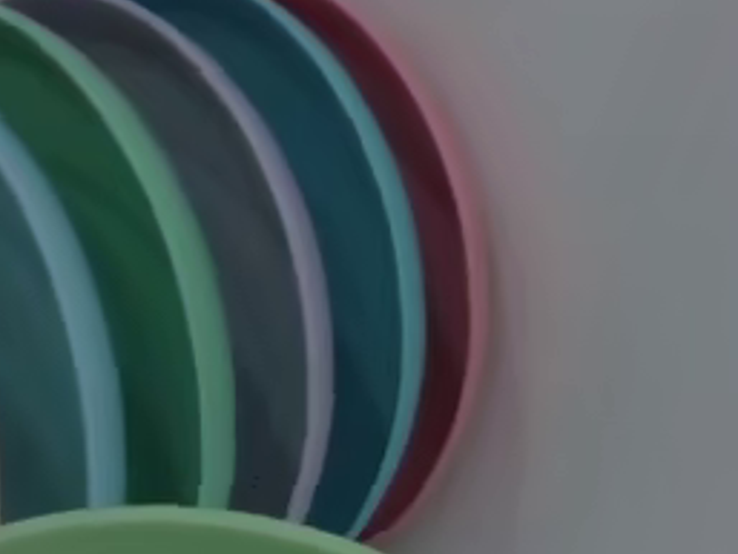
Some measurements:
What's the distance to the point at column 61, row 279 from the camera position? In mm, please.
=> Roughly 388mm
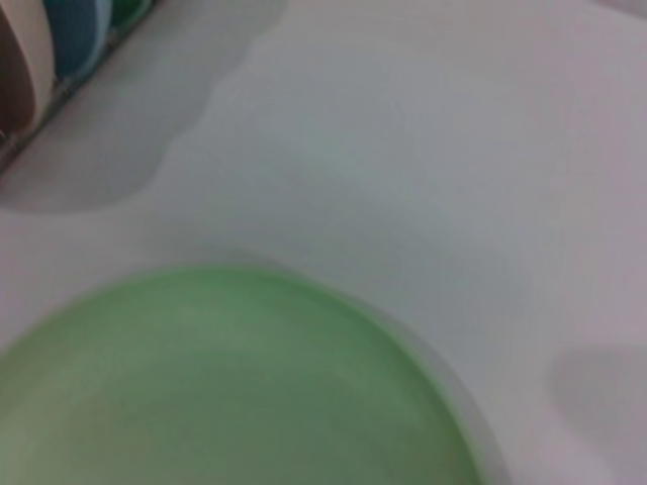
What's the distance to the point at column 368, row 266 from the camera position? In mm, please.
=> Roughly 281mm
